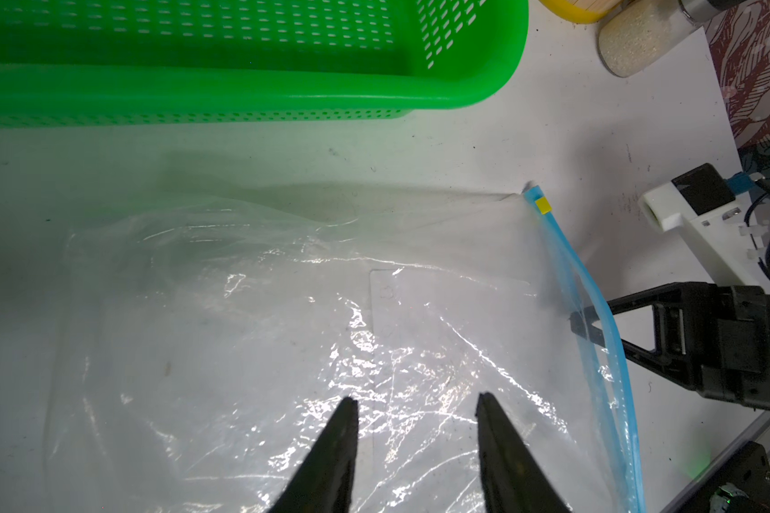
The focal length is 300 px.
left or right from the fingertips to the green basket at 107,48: left
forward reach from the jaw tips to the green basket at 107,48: 15.1 centimeters
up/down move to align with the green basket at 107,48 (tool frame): 10.1 centimeters up
